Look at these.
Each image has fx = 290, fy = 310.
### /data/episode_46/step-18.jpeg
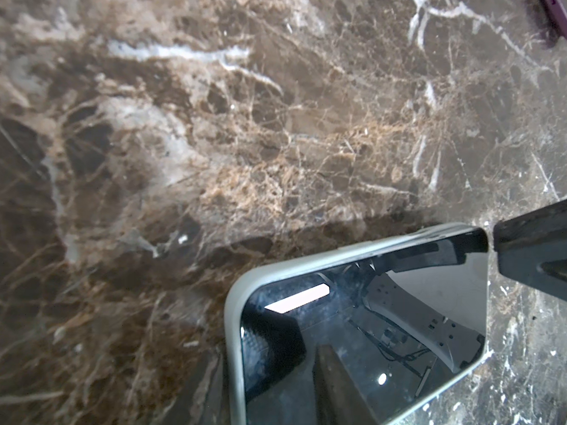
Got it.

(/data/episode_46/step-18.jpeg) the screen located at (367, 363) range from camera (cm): 12.2
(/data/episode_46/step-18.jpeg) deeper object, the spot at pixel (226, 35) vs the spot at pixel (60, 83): spot at pixel (226, 35)
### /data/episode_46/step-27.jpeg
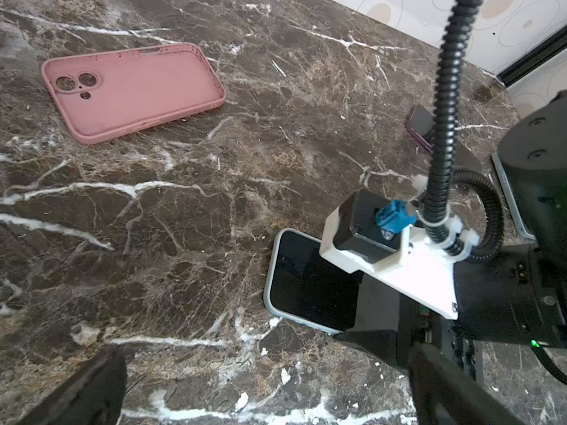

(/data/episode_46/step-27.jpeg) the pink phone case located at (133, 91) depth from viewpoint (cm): 25.5
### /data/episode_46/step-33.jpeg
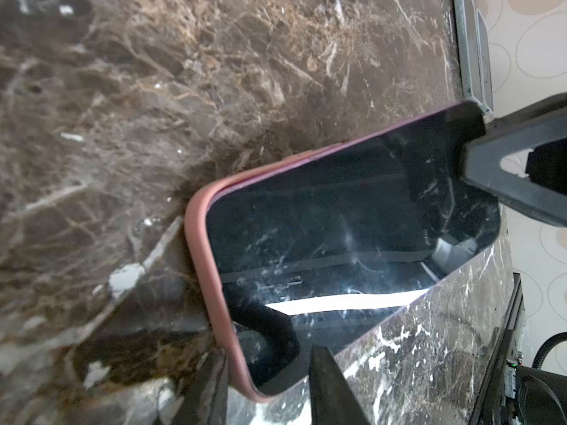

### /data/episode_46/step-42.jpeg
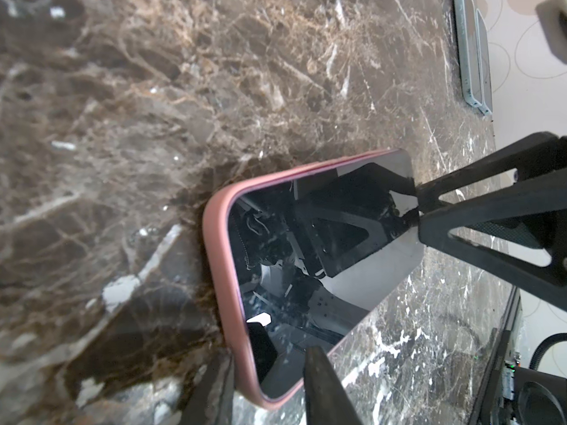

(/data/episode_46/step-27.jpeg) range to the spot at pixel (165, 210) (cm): 23.7
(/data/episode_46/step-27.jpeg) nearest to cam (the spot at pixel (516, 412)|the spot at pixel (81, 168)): spot at pixel (81, 168)
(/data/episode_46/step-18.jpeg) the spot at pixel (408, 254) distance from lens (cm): 13.0
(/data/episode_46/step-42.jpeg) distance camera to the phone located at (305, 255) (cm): 11.6
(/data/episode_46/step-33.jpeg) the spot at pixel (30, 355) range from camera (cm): 6.4
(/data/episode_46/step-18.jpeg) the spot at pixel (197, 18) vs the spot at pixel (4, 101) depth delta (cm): 2.6
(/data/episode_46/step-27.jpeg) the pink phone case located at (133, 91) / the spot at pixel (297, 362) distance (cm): 26.9
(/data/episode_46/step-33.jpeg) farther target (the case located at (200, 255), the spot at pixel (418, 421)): spot at pixel (418, 421)
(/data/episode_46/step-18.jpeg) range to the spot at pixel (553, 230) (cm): 13.7
